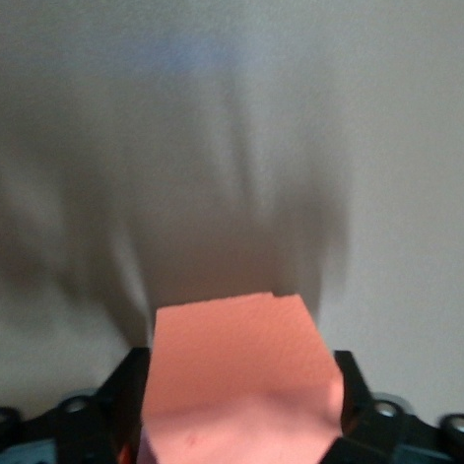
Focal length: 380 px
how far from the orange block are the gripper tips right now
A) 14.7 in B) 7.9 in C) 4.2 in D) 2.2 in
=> D
